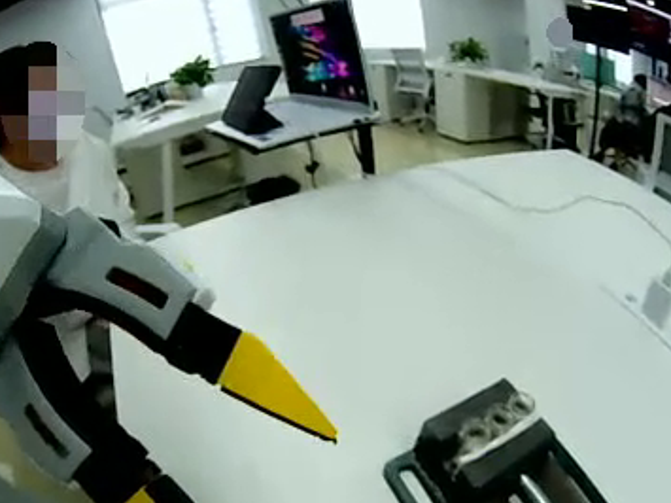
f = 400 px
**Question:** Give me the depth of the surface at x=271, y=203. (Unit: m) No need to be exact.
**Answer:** 0.68 meters

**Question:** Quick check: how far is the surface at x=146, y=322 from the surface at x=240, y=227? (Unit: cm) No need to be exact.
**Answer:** 49 centimeters

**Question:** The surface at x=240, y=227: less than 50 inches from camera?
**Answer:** Yep

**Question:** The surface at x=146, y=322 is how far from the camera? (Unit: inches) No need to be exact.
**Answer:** 5 inches

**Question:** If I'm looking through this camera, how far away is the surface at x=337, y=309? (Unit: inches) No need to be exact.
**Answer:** 16 inches

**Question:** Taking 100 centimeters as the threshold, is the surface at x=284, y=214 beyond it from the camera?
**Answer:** Nope

